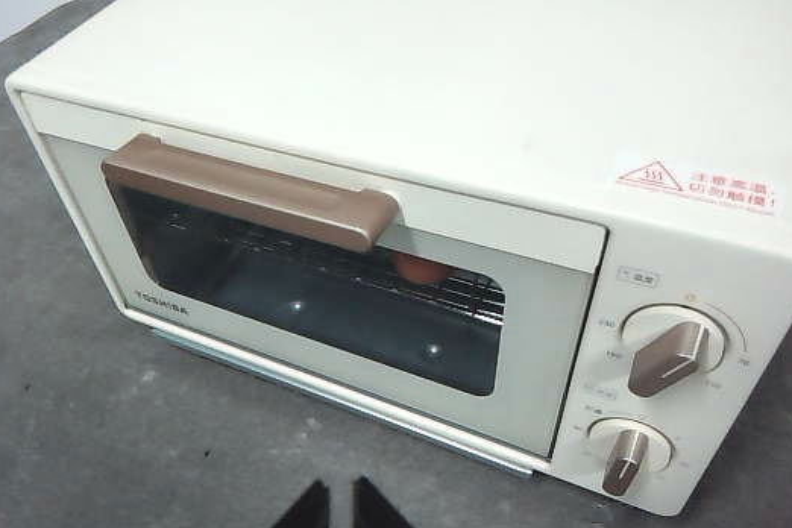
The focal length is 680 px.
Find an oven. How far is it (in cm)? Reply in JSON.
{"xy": [448, 113], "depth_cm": 28.2}
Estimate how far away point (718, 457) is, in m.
0.390
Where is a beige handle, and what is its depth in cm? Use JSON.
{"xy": [249, 193], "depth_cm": 28.2}
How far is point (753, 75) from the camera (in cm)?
27.8
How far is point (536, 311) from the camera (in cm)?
28.5
